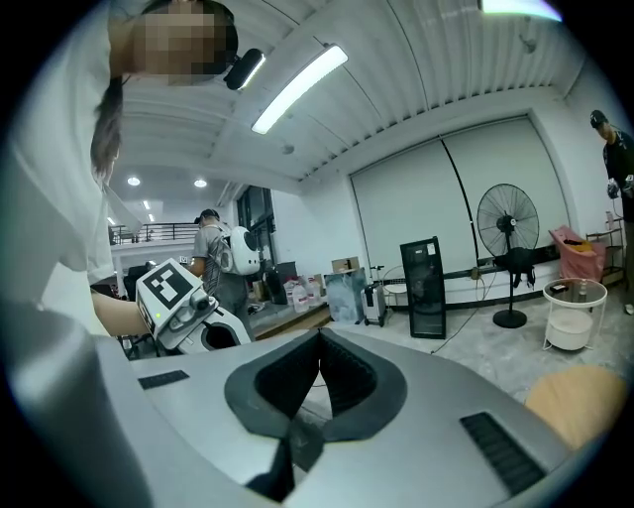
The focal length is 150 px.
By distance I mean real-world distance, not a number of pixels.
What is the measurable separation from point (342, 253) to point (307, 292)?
40.87 inches

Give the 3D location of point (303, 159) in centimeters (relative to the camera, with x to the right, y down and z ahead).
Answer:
(-31.2, -190.6, 265.5)

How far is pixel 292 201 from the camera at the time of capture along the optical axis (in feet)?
12.38

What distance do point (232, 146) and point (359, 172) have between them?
2.36 m

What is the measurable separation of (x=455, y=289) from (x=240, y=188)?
809.6cm

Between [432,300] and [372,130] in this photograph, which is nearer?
[432,300]

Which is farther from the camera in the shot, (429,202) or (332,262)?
(332,262)

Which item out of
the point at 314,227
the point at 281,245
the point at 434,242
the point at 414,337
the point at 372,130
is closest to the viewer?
the point at 434,242

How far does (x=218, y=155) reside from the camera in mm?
1753

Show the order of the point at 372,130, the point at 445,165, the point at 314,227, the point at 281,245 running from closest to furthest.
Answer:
1. the point at 445,165
2. the point at 372,130
3. the point at 314,227
4. the point at 281,245

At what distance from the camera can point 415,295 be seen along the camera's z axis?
1.43m

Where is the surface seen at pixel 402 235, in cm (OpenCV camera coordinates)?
(144.5, -34.3, 238.3)

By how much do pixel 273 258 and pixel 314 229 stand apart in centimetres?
239.2

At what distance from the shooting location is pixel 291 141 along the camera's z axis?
2.11 meters

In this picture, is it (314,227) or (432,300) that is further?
(314,227)

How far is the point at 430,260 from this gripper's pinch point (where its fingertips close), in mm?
1645

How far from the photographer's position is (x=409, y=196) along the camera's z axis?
7.313 ft

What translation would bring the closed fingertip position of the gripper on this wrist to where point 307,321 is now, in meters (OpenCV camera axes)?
(-0.191, 1.065, 2.275)

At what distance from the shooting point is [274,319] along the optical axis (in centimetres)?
236.0

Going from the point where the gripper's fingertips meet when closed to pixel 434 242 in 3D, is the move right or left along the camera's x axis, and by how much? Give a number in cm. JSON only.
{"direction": "right", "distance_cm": 114.8}

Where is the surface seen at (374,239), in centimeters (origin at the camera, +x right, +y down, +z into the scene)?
(105.2, -29.9, 271.7)

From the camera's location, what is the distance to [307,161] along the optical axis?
2736mm

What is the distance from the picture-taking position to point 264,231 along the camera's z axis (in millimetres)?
5461

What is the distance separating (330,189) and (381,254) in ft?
5.60

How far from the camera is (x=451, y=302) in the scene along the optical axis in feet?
5.67

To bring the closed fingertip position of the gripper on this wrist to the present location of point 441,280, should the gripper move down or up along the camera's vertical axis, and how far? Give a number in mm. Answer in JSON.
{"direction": "down", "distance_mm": 194}

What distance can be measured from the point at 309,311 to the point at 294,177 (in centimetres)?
293.2
